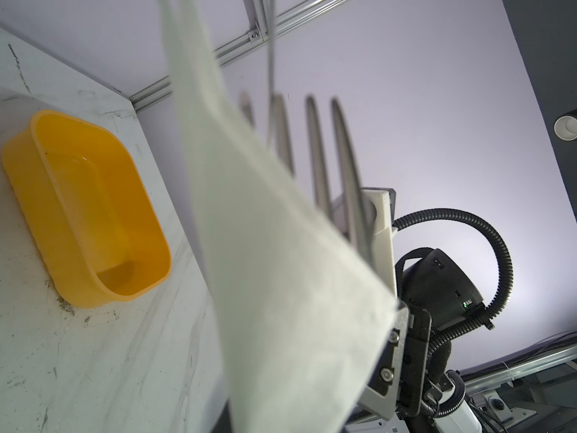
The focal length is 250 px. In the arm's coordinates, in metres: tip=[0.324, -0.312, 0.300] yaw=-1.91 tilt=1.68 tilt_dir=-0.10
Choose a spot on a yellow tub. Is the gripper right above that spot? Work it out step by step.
Yellow tub: at (24, 190)
Going straight down, the gripper lands: left of the picture
Error right in the picture ≈ -0.162 m (as if seen from straight overhead; perspective puts the point's pixel right of the landing spot)
Error up in the picture ≈ 0.207 m
Picture right, in the arm's axes = (cos(yaw), sin(yaw)) = (cos(-1.91), sin(-1.91)) = (-0.333, -0.943)
Picture up, in the arm's axes = (-sin(yaw), cos(yaw)) = (0.943, -0.333)
Move = error right * picture right + error up * picture up = -0.162 * (-0.333, -0.943) + 0.207 * (0.943, -0.333) = (0.249, 0.084) m
Target = tip + move = (0.324, -0.312) + (0.249, 0.084) = (0.573, -0.228) m
Length of the move = sqrt(0.249^2 + 0.084^2) = 0.263 m
Lined up (within 0.02 m)? 0.263 >= 0.02, so no
